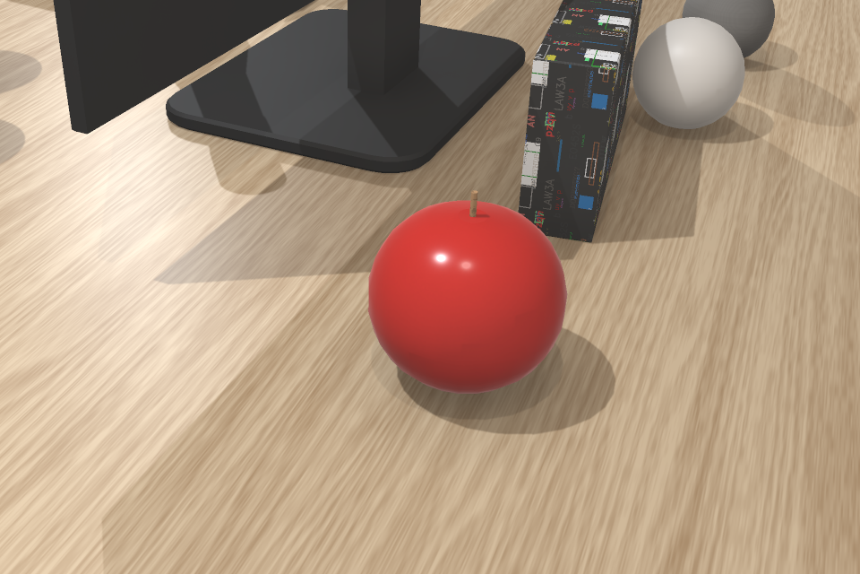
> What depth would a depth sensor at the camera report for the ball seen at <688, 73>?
roughly 63.2 centimeters
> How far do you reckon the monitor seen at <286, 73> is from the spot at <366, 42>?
roughly 6.6 centimeters
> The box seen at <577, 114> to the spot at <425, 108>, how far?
roughly 16.3 centimeters
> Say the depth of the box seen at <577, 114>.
roughly 51.7 centimeters
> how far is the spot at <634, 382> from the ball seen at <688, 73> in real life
roughly 25.1 centimeters
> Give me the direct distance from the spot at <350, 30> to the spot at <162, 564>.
roughly 39.3 centimeters
